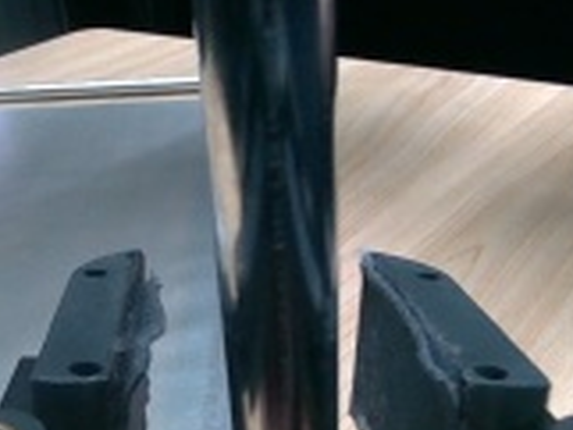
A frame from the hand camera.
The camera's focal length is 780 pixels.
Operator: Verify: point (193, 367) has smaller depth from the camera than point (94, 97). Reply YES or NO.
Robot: YES
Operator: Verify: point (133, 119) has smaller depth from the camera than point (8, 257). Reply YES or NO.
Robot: NO
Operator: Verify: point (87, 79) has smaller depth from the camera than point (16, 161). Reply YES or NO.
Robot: NO
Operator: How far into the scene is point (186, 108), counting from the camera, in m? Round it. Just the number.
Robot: 0.51
